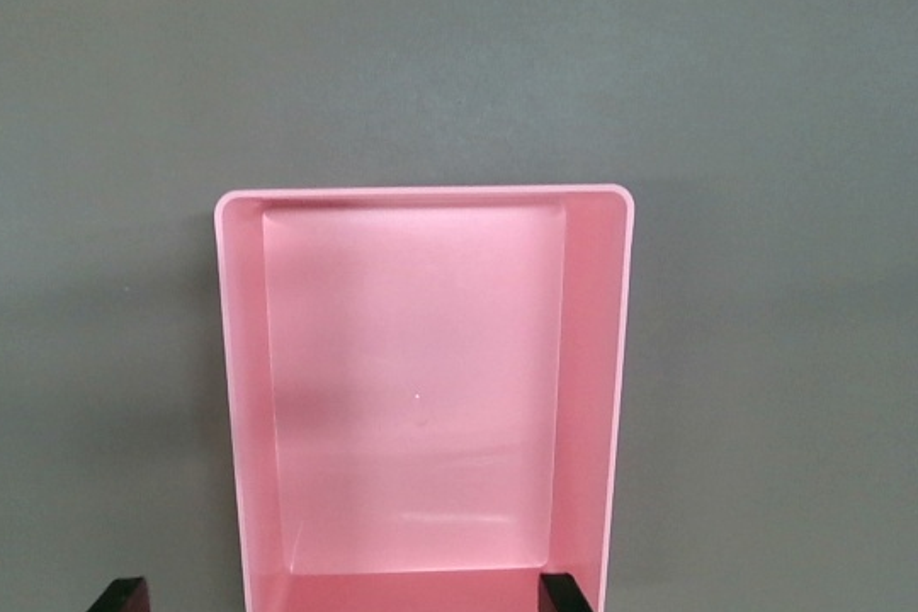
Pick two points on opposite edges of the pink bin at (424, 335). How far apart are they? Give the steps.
Physical size ≈ 24.1 cm
Opposite edges: (233, 431), (616, 424)
Size in the image = √((616 − 233)² + (431 − 424)²) = 383 px
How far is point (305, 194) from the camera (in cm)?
37.3
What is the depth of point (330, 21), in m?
0.44
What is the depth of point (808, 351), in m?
0.50
